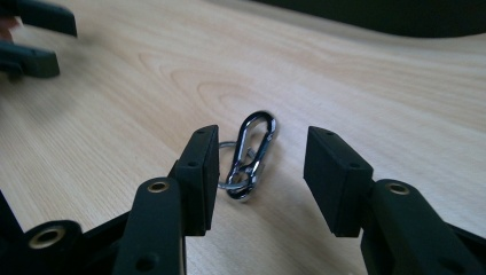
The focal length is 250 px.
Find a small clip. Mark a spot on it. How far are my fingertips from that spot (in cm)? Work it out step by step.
Where the fingertips would meet: pixel (262, 156), depth ≈ 11.2 cm
Small clip: pixel (242, 180), depth ≈ 12.1 cm
Forward = object depth − fingertip depth = 12.1 − 11.2 = 0.9 cm
Right of the fingertips ≈ -0.9 cm
Down from the fingertips ≈ 1.2 cm
Total distance = √(forward² + right² + down²) = √(0.9² + (-0.9)² + 1.2²) = 1.7 cm
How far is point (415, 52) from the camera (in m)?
0.147
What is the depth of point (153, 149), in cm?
15.7
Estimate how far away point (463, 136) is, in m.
0.117
